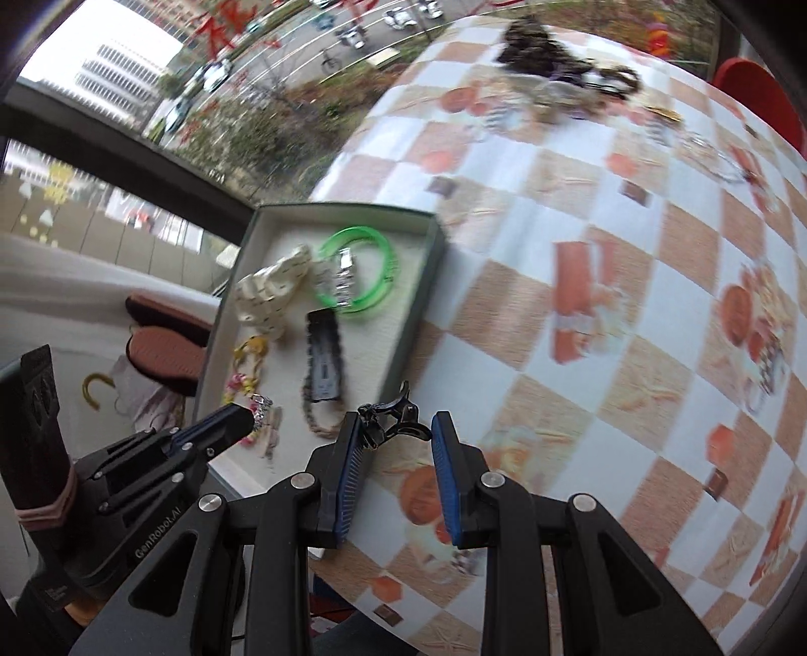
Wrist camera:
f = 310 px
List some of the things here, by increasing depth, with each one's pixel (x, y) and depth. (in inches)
- white fabric scrunchie: [262, 297], 9.2 in
- green bangle: [338, 240], 10.7 in
- beaded bracelet: [256, 347], 11.6 in
- brown slipper: [162, 355], 17.8 in
- brown slipper: [146, 310], 19.3 in

